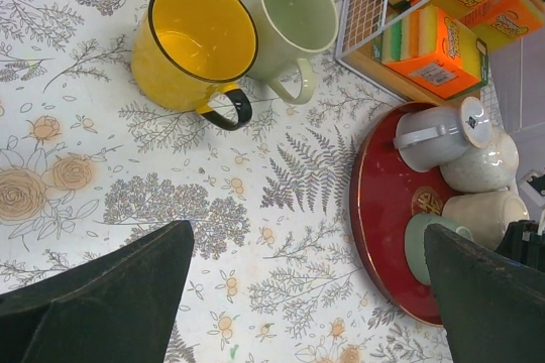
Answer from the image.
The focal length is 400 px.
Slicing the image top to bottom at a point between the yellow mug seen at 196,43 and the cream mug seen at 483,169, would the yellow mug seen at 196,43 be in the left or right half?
Left
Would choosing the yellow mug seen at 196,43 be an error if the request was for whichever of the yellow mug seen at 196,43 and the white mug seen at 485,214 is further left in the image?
No
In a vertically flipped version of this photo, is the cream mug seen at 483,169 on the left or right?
Right
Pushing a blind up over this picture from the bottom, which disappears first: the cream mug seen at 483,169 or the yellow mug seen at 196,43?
The cream mug
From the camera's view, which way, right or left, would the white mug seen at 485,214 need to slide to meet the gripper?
Left
